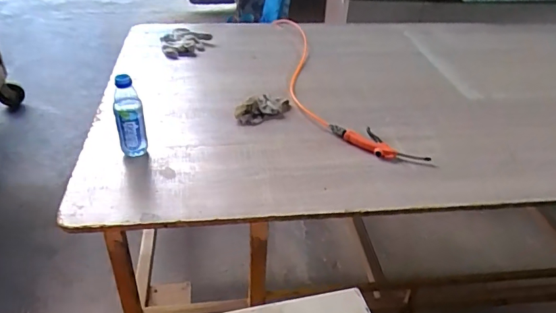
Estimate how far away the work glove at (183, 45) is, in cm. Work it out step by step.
Opposite edges: (161, 45), (212, 38)
Physical size ~ 19.5 cm
Size in pixels = sqrt((212 - 161)**2 + (45 - 38)**2) = 51 px
Focal length ~ 440 px
Distance = focal length * physical size / size in pixels = 440 * 19.5 / 51 = 168.2 cm
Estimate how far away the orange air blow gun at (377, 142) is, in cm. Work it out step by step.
Opposite edges: (328, 125), (431, 160)
Physical size ~ 29.1 cm
Size in pixels = sqrt((431 - 328)**2 + (160 - 125)**2) = 109 px
Distance = focal length * physical size / size in pixels = 440 * 29.1 / 109 = 117.5 cm
